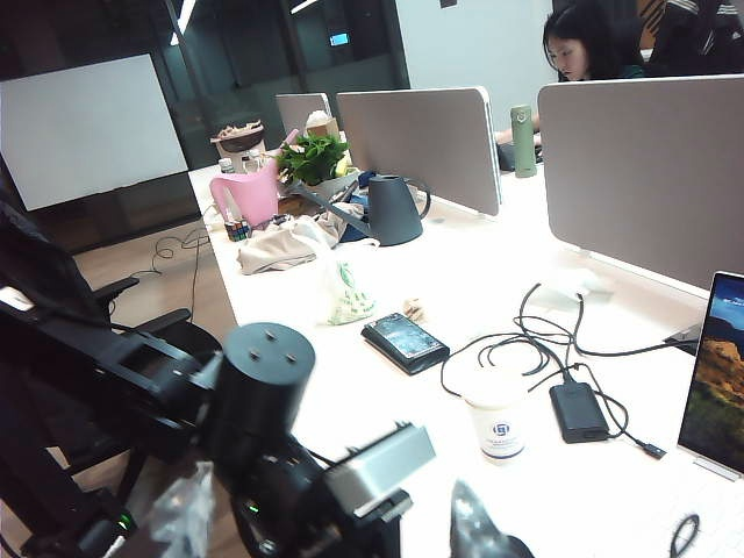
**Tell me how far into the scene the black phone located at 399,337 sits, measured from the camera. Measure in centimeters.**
Around 89.9 centimeters.

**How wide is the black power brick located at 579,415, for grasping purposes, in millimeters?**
Just about 52 millimeters.

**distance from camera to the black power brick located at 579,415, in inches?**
It's about 25.1 inches away.

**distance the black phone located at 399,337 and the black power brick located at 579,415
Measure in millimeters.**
approx 339 millimeters

